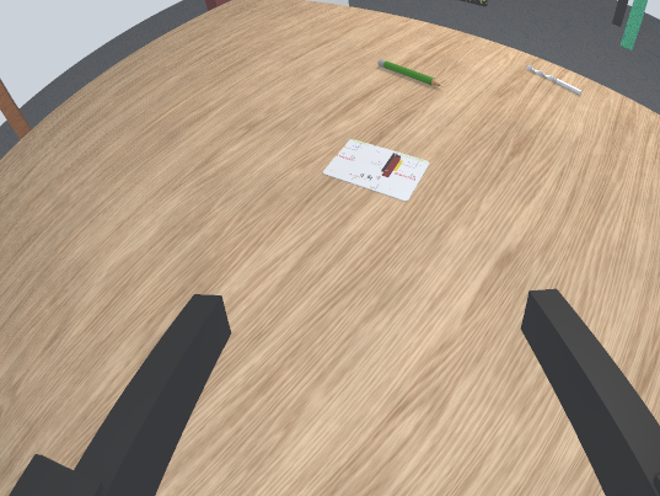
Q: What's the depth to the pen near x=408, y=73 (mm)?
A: The depth is 396 mm.
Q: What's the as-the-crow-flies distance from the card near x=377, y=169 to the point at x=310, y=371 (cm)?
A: About 18.7 cm, straight-line.
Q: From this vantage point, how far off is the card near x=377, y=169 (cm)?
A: It's roughly 31.8 cm from the lens.
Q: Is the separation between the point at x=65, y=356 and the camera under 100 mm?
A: no
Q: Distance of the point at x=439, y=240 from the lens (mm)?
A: Its depth is about 267 mm.
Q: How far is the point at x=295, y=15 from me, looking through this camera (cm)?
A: I'd estimate 59.5 cm.
